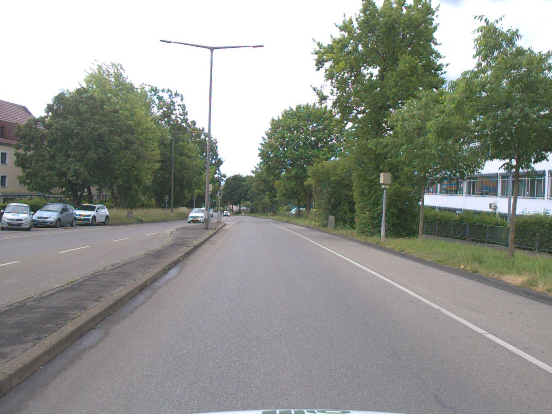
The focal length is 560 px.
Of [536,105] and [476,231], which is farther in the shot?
[476,231]

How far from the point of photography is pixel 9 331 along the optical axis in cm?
627

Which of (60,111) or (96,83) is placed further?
(96,83)

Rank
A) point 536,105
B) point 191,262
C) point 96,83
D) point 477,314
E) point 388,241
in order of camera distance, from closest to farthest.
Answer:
point 477,314, point 536,105, point 191,262, point 388,241, point 96,83

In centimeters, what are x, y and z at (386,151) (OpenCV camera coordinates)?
(485, -233, 2436)

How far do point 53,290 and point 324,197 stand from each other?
1259 inches

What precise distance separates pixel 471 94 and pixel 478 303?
6.72m

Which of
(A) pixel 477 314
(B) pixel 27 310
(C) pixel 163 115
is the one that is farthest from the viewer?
(C) pixel 163 115

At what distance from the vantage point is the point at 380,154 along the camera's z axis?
28.6 m

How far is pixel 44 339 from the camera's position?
231 inches

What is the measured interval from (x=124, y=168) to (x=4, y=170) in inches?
728

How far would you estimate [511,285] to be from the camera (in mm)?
10943

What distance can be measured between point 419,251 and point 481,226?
45.4 feet

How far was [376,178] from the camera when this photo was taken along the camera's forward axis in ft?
92.8

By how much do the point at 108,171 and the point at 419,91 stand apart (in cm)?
3230

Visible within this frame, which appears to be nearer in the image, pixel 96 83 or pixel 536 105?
pixel 536 105

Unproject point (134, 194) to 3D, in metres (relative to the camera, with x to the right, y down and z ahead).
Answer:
(-16.03, -1.41, 63.21)

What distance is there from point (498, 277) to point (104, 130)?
132ft

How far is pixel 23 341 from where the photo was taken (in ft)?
18.9

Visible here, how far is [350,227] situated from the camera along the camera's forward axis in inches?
1389

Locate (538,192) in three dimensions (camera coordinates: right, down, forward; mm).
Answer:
(22688, -1189, 48067)

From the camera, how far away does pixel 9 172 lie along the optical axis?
69773mm

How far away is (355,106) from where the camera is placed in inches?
1360
